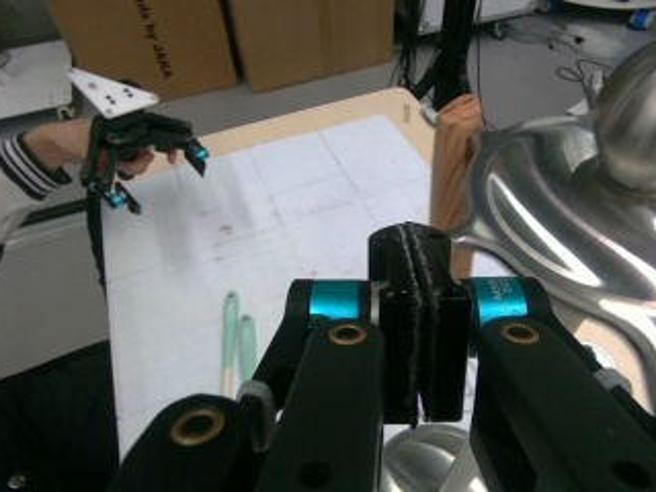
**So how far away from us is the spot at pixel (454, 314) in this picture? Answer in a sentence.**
That's 77 millimetres.

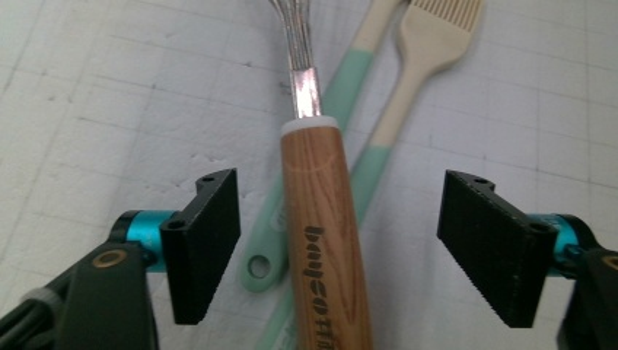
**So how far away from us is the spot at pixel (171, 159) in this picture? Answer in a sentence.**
That's 125 millimetres.

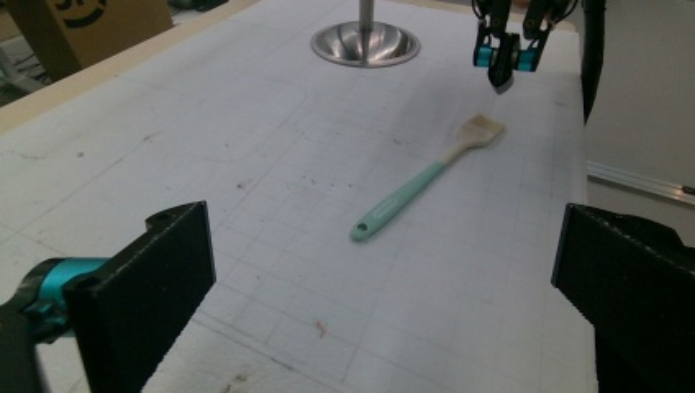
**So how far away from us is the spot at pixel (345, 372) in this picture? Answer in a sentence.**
That's 188 millimetres.

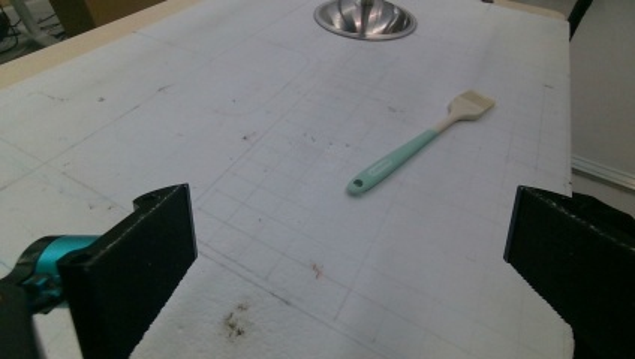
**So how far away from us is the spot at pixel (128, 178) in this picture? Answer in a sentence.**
That's 246 millimetres.

